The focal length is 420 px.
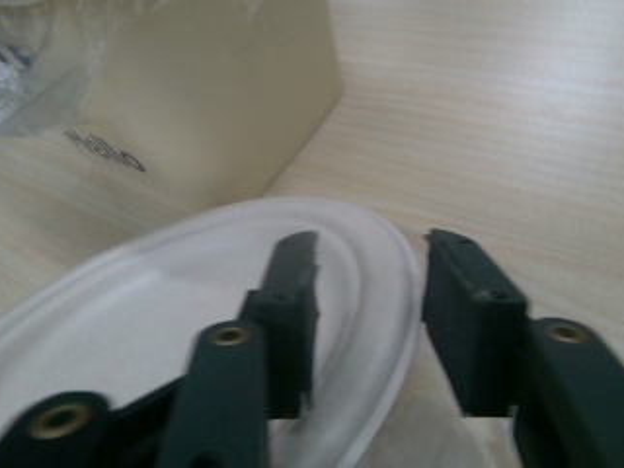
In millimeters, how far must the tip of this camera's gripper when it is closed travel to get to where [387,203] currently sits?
115

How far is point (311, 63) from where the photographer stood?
240 millimetres

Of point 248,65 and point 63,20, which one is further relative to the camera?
point 248,65

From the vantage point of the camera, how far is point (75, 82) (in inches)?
6.35

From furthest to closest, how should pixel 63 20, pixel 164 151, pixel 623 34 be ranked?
pixel 623 34, pixel 164 151, pixel 63 20

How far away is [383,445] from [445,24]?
0.937ft

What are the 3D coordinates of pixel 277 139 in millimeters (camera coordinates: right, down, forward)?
(-19, -53, 240)

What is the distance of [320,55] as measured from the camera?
0.809ft

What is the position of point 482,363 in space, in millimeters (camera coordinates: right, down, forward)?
(31, 23, 74)

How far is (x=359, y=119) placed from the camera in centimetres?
26.7

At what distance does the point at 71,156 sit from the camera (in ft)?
1.086

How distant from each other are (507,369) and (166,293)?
153 mm

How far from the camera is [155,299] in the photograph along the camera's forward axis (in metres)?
0.189

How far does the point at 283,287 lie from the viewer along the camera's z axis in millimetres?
81

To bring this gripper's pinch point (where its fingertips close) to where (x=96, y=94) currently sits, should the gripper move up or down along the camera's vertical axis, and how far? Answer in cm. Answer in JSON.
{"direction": "up", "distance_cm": 6.3}

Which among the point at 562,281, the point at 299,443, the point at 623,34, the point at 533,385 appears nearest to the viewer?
the point at 533,385

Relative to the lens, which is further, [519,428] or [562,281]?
[562,281]

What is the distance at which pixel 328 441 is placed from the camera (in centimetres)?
8.6

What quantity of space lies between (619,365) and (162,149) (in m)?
0.190

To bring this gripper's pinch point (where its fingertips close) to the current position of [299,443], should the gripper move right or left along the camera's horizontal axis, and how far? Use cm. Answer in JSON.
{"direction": "left", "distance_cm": 1.7}

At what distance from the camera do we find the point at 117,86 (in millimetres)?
167

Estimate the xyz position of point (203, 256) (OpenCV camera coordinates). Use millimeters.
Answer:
(-48, 10, 193)

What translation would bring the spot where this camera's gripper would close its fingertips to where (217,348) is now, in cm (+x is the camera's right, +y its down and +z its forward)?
(-2.9, 0.9, -4.5)

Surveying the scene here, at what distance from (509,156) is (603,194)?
0.047 m

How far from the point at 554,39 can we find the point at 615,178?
0.121m

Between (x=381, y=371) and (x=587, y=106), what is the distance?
21.3 cm

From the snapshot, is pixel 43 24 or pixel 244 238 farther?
pixel 244 238
